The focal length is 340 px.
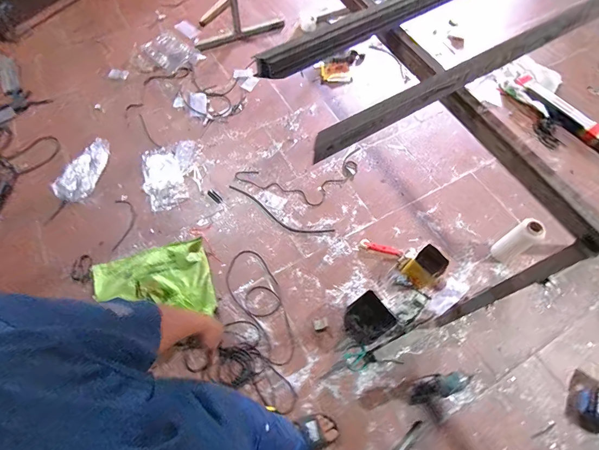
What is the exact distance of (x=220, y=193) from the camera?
1.657 meters

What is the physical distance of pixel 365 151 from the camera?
1.806 m

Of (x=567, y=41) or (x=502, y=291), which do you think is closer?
(x=502, y=291)

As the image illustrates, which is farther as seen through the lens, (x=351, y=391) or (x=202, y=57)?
(x=202, y=57)

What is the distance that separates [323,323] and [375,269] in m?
0.335

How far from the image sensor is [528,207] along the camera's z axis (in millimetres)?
1625

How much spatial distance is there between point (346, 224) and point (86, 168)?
130.1cm

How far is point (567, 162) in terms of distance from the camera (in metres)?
1.777

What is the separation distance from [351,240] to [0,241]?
5.204 feet

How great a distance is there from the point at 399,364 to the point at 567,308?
0.764 metres

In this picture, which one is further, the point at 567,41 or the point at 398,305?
the point at 567,41

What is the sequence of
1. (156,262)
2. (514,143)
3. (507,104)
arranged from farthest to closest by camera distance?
1. (507,104)
2. (156,262)
3. (514,143)

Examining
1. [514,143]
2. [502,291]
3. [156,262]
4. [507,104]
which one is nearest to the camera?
[514,143]

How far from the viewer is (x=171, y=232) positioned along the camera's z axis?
1.557 meters

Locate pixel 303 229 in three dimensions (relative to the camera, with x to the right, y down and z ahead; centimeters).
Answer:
(1.7, 1.9, 158.2)

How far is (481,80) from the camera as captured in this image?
6.717ft

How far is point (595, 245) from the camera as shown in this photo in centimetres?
68.7

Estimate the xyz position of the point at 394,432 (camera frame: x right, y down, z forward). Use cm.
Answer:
(34.2, 74.5, 121.0)

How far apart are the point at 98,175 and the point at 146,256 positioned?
538 millimetres

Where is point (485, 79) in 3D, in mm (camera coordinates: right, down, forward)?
(1136, -887, 2060)

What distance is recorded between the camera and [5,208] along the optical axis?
1534 mm

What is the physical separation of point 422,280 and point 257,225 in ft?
2.547

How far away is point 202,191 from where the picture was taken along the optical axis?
1.662 meters
